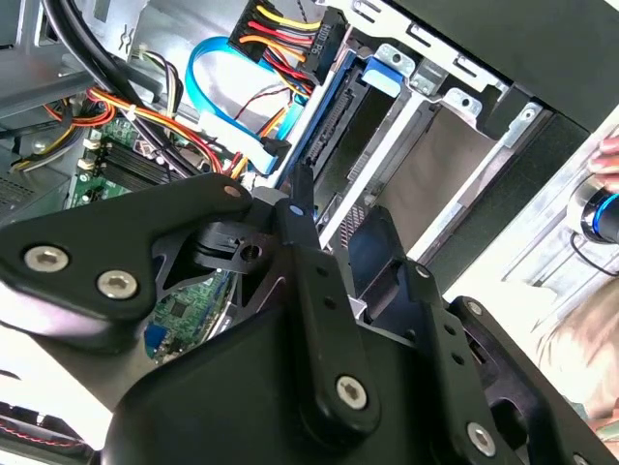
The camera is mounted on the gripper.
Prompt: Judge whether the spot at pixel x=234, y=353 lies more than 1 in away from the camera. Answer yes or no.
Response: Yes.

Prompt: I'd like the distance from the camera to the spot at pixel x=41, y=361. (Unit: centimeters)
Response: Roughly 6 cm from the viewpoint.

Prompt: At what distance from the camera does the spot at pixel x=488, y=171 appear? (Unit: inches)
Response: Around 7 in.

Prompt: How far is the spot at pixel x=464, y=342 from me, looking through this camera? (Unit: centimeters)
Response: Close to 9 cm.

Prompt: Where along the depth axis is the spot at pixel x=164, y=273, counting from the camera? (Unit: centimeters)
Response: About 10 cm from the camera.

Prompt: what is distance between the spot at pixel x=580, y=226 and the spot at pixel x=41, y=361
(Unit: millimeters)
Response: Around 417 mm.

